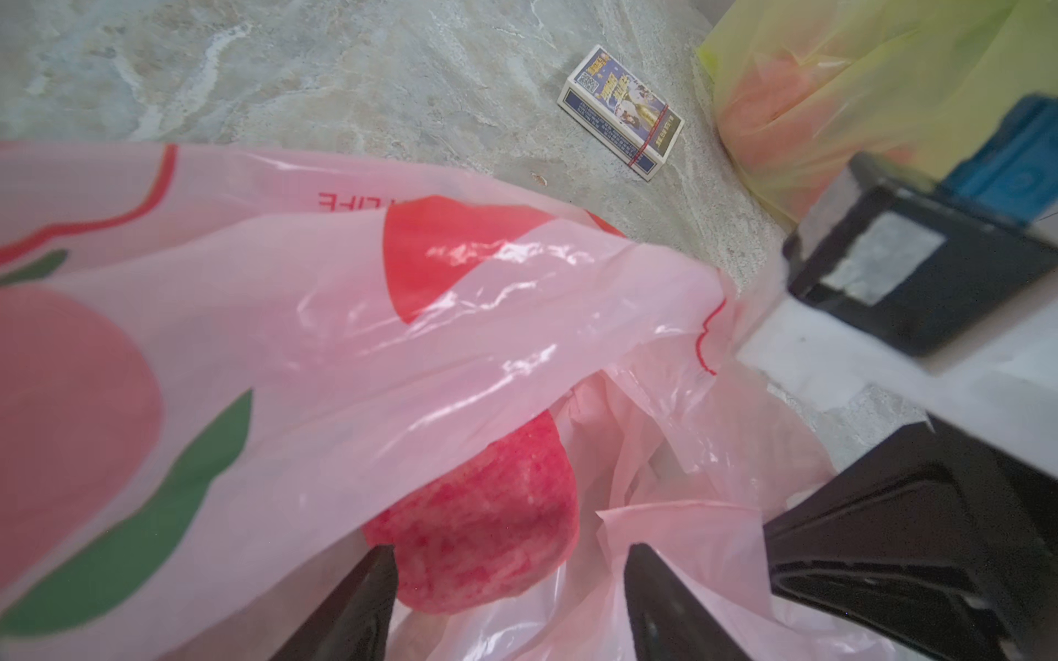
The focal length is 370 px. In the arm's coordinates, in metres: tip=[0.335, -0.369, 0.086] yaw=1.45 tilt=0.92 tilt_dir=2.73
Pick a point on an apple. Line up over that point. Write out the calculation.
Apple: at (487, 531)
Spot straight below the gripper: (479, 543)
Error right in the image ≈ 0.003 m
Error up in the image ≈ 0.003 m
Image right, in the arm's axes = (cos(yaw), sin(yaw)) = (cos(1.45), sin(1.45)) = (0.121, 0.993)
Image up, in the arm's axes = (-sin(yaw), cos(yaw)) = (-0.993, 0.121)
Move = error right * image right + error up * image up = 0.003 * (0.121, 0.993) + 0.003 * (-0.993, 0.121) = (-0.003, 0.003) m
New position = tip + move = (0.335, -0.369) + (-0.003, 0.003) = (0.332, -0.366) m
Length of the move = sqrt((-0.003)^2 + 0.003^2) = 0.004 m
Already lined up (within 0.02 m)? 0.004 < 0.02, so yes
